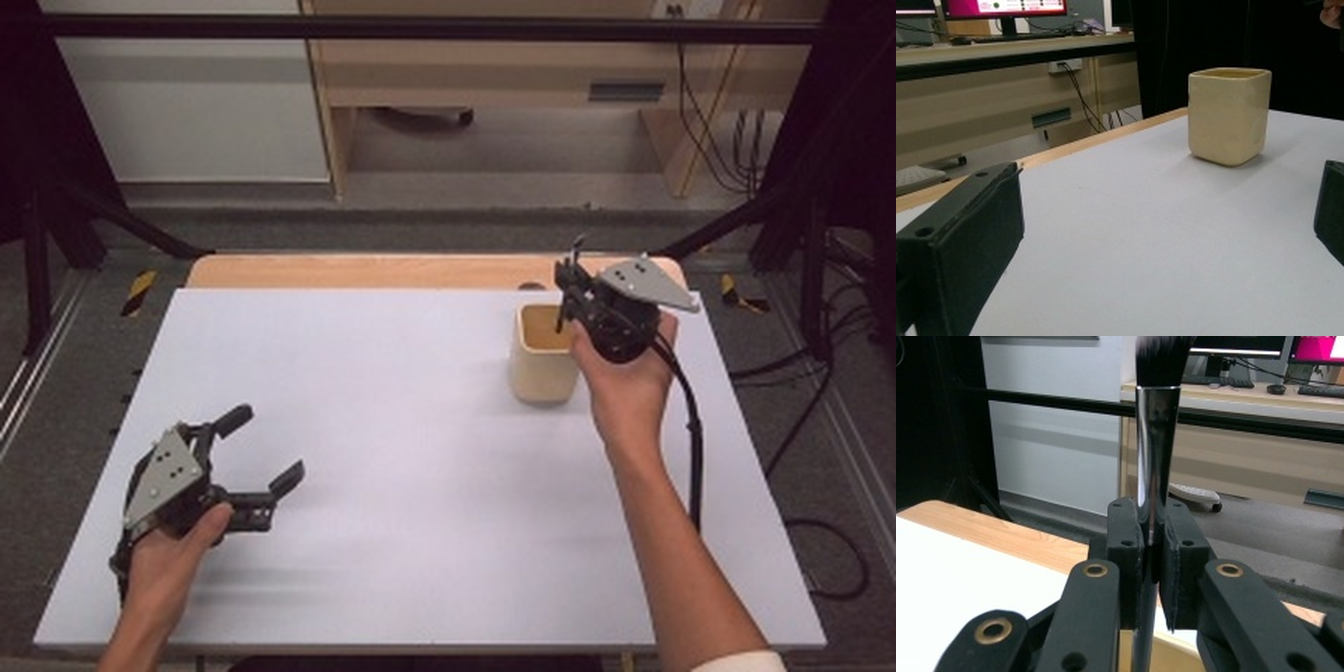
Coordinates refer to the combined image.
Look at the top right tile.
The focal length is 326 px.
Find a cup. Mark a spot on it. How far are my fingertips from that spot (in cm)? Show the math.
Where the fingertips would meet: at (1161, 177), depth ≈ 11.4 cm
Cup: at (1230, 114), depth ≈ 37.5 cm
Ahead = object depth - fingertip depth = 37.5 - 11.4 = 26.1 cm
Right of the fingertips ≈ 10.3 cm
Down from the fingertips ≈ -5.6 cm
Total distance = sqrt(ahead^2 + right^2 + down^2) = sqrt(26.1^2 + 10.3^2 + (-5.6)^2) = 28.6 cm
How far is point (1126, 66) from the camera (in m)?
1.780
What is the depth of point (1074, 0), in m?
3.346
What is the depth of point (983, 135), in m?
1.415
